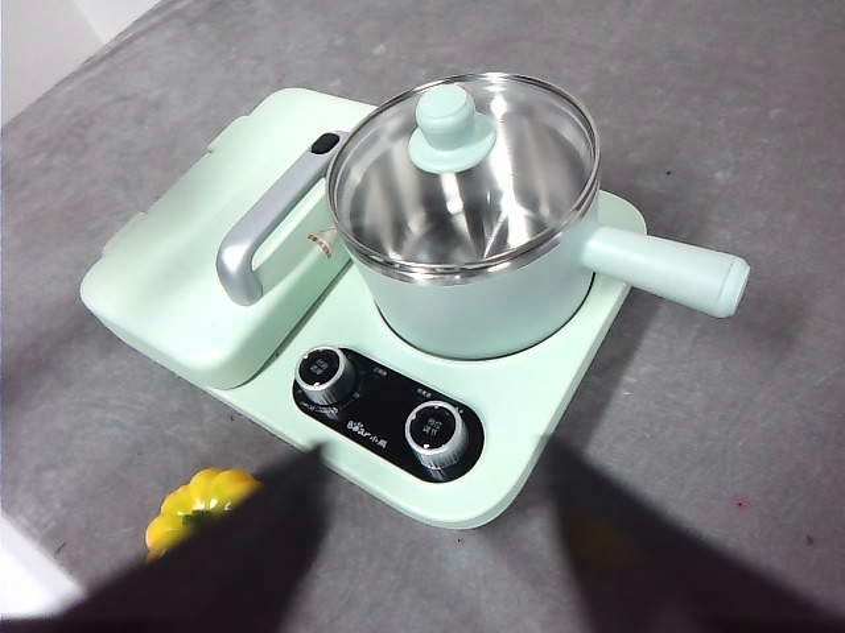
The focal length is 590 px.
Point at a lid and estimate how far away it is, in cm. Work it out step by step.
Position in the image: (462, 178)
Opposite edges: (334, 213), (597, 141)
Size in the image = √((597 − 334)² + (213 − 141)²) = 273 px
Physical size ≈ 15.6 cm
Distance from the camera = focal length × physical size / size in the image = 590 × 15.6 / 273 = 33.7 cm
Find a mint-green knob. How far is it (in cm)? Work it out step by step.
Position in the image: (453, 137)
Opposite edges: (446, 172), (462, 88)
Size in the image = √((462 − 446)² + (172 − 88)²) = 86 px
Physical size ≈ 4.4 cm
Distance from the camera = focal length × physical size / size in the image = 590 × 4.4 / 86 = 30.2 cm
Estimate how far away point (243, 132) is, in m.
0.501
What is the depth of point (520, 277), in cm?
31.1
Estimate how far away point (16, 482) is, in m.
0.460
